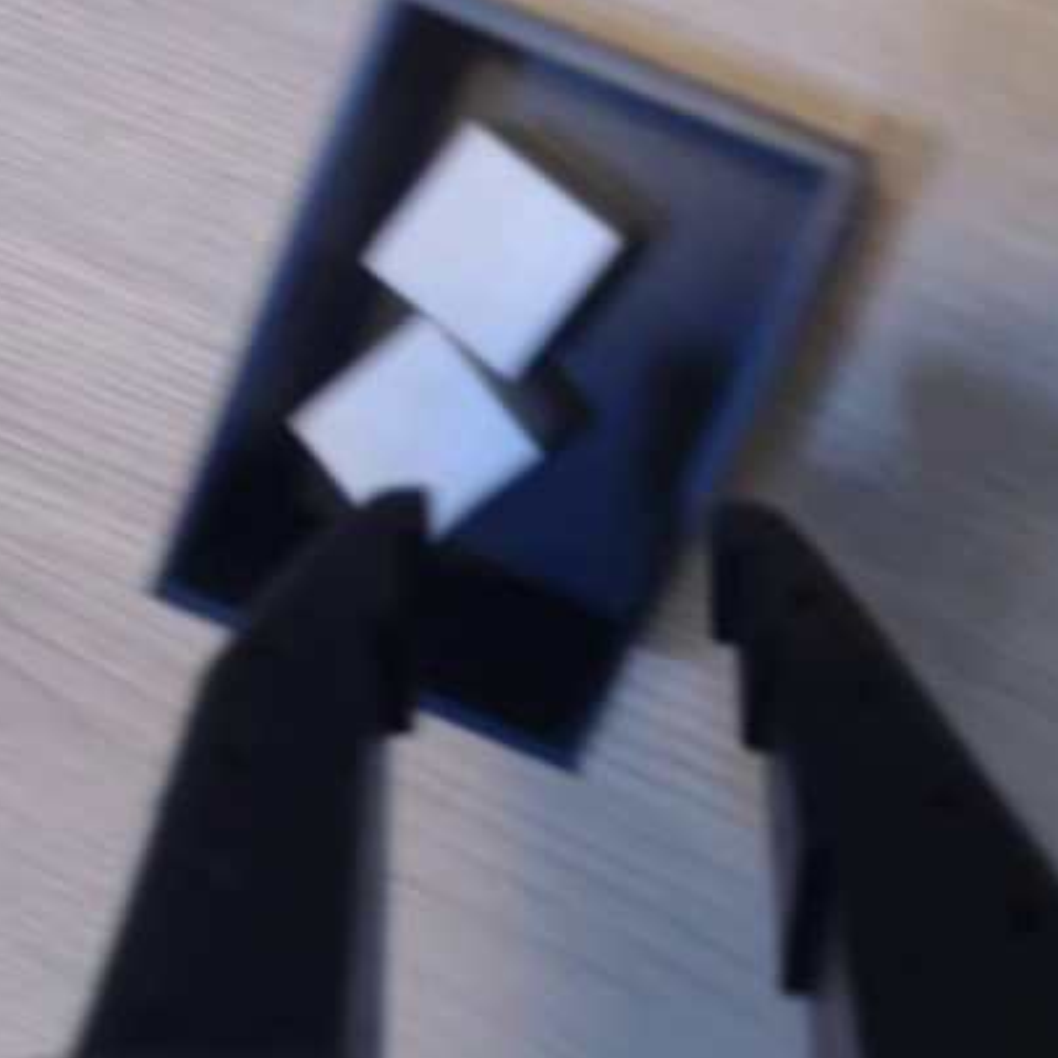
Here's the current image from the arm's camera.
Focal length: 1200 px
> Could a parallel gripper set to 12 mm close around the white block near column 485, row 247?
No.
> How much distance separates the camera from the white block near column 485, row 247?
Around 0.146 m.
